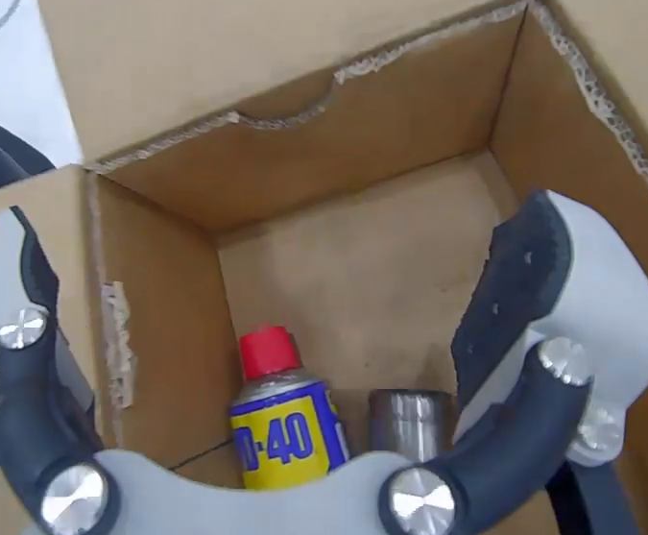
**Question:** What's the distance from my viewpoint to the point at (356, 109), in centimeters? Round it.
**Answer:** It's roughly 24 centimeters from the lens.

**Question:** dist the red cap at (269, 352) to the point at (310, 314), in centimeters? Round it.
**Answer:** Just about 6 centimeters.

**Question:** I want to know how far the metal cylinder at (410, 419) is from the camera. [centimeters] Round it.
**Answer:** It's roughly 28 centimeters from the lens.

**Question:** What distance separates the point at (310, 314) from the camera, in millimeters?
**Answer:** It's roughly 338 millimeters from the lens.

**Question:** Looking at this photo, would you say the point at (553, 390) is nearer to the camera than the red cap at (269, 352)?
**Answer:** yes

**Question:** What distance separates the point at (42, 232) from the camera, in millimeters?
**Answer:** Roughly 206 millimeters.

